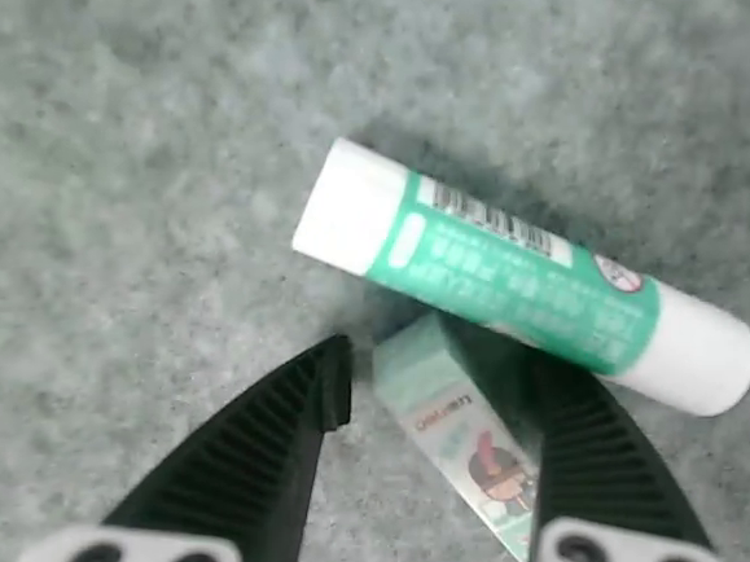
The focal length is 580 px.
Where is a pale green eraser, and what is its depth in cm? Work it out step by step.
Location: (456, 439)
Edge pixels: (437, 468), (532, 385)
Size in pixels = √((532 - 437)² + (468 - 385)²) = 126 px
Real size ≈ 2.5 cm
Depth = focal length × real size / size in pixels = 580 × 2.5 / 126 = 11.5 cm
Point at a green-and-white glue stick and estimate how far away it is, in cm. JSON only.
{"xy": [525, 275], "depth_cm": 10.0}
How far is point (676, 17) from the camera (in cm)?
10.5
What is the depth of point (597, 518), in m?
0.081
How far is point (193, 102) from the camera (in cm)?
10.9
